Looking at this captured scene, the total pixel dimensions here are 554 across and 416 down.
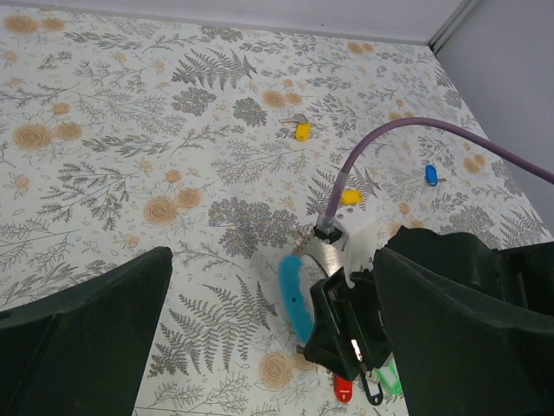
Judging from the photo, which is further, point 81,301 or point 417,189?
point 417,189

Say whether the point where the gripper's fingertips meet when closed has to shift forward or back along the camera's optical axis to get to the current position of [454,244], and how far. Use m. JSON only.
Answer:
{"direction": "forward", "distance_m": 0.059}

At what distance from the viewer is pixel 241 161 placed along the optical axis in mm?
498

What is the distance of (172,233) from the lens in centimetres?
41.5

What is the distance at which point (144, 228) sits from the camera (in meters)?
0.407

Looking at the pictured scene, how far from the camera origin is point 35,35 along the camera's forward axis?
18.90 inches

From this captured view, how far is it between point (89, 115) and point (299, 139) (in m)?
0.308

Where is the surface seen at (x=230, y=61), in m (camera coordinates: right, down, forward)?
(-0.085, -0.264, 0.589)

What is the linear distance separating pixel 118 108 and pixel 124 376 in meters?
0.450

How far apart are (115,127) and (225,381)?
0.353 metres

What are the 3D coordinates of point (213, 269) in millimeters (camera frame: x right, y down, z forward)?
(-81, 69, 412)

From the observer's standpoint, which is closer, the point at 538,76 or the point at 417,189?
the point at 417,189

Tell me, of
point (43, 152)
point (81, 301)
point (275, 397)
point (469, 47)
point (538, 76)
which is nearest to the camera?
point (81, 301)

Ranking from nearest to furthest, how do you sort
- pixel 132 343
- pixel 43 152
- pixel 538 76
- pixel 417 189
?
pixel 132 343 → pixel 43 152 → pixel 417 189 → pixel 538 76

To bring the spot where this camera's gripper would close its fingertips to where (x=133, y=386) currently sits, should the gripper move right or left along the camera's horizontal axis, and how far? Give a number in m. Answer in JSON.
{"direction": "left", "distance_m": 0.046}

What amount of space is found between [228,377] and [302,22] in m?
0.687

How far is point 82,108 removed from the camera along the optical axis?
45.2 cm

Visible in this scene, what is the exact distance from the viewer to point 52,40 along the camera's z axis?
486mm

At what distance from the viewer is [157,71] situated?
0.524m

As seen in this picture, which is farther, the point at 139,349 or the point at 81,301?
the point at 139,349

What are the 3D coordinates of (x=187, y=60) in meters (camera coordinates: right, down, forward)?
(-0.153, -0.253, 0.556)

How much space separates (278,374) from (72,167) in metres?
0.350

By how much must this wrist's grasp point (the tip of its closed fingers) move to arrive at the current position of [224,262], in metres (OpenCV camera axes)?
(-0.064, 0.043, 0.272)

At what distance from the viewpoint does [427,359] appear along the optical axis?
9.9cm

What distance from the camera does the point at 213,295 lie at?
39.7cm

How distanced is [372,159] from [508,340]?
558 millimetres

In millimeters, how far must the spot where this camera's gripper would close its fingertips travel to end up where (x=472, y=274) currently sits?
123
